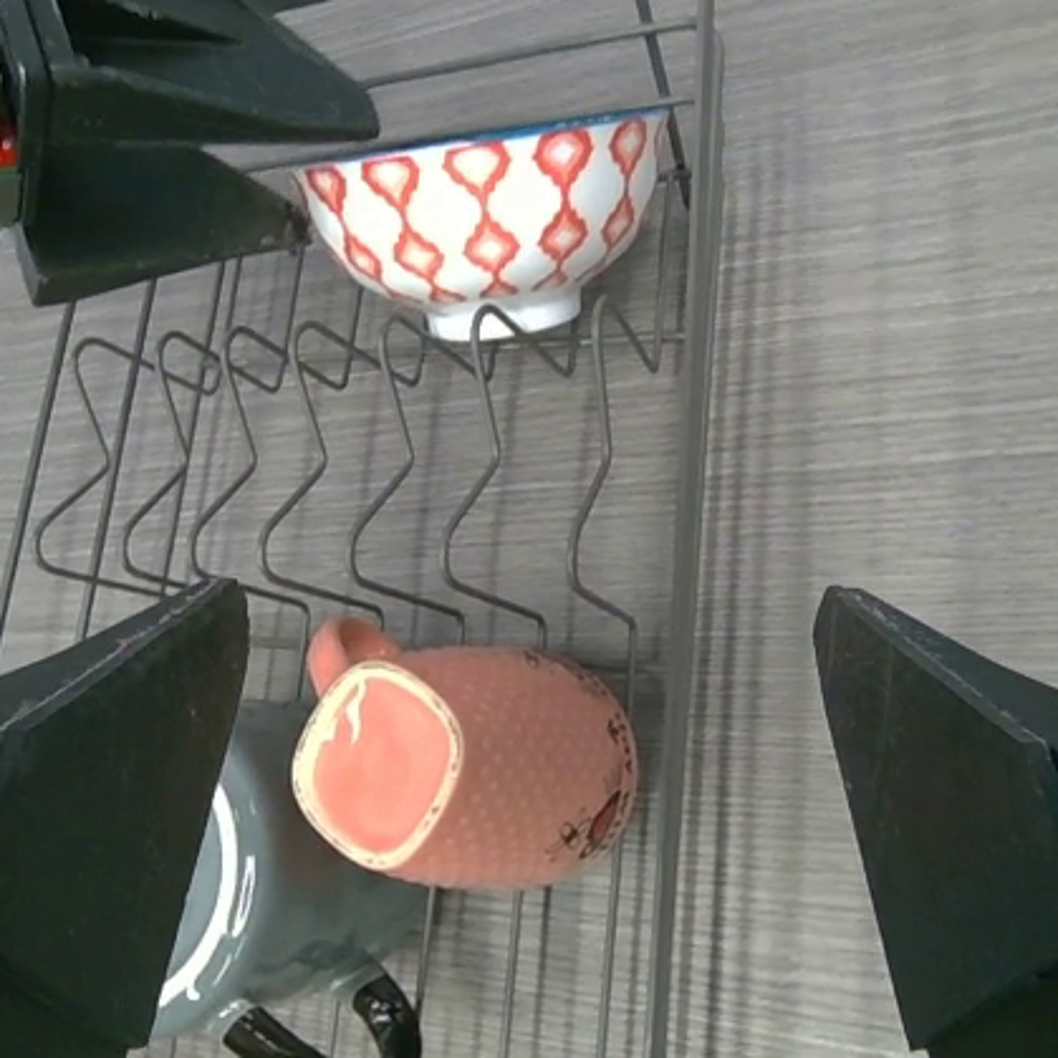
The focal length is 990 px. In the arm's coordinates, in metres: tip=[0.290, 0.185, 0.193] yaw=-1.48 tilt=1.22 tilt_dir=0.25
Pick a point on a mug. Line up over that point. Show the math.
Mug: at (453, 766)
Where the gripper would land: (768, 716)
Error right in the picture ≈ -0.047 m
Error up in the picture ≈ -0.019 m
Picture right, in the arm's axes = (cos(yaw), sin(yaw)) = (cos(-1.48), sin(-1.48)) = (0.091, -0.996)
Picture up, in the arm's axes = (-sin(yaw), cos(yaw)) = (0.996, 0.091)
Move = error right × picture right + error up × picture up = -0.047 × (0.091, -0.996) + (-0.019) × (0.996, 0.091) = (-0.023, 0.045) m
Target = tip + move = (0.290, 0.185) + (-0.023, 0.045) = (0.267, 0.230) m
Distance to move = √((-0.023)² + 0.045²) = 0.051 m
Lined up before moving (within 0.02 m)? 0.051 ≥ 0.02, so no
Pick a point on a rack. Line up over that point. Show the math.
Rack: at (251, 420)
Where the gripper would land: (768, 716)
Error right in the picture ≈ -0.204 m
Error up in the picture ≈ 0.126 m
Picture right, in the arm's axes = (cos(yaw), sin(yaw)) = (cos(-1.48), sin(-1.48)) = (0.091, -0.996)
Picture up, in the arm's axes = (-sin(yaw), cos(yaw)) = (0.996, 0.091)
Move = error right × picture right + error up × picture up = -0.204 × (0.091, -0.996) + 0.126 × (0.996, 0.091) = (0.107, 0.215) m
Target = tip + move = (0.290, 0.185) + (0.107, 0.215) = (0.397, 0.400) m
Distance to move = √(0.107² + 0.215²) = 0.240 m
Lined up before moving (within 0.02 m)? 0.240 ≥ 0.02, so no
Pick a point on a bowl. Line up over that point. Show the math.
Bowl: at (508, 218)
Where the gripper would land: (768, 716)
Error right in the picture ≈ -0.038 m
Error up in the picture ≈ 0.120 m
Picture right, in the arm's axes = (cos(yaw), sin(yaw)) = (cos(-1.48), sin(-1.48)) = (0.091, -0.996)
Picture up, in the arm's axes = (-sin(yaw), cos(yaw)) = (0.996, 0.091)
Move = error right × picture right + error up × picture up = -0.038 × (0.091, -0.996) + 0.120 × (0.996, 0.091) = (0.116, 0.049) m
Target = tip + move = (0.290, 0.185) + (0.116, 0.049) = (0.406, 0.234) m
Distance to move = √(0.116² + 0.049²) = 0.126 m
Lined up before moving (within 0.02 m)? 0.126 ≥ 0.02, so no
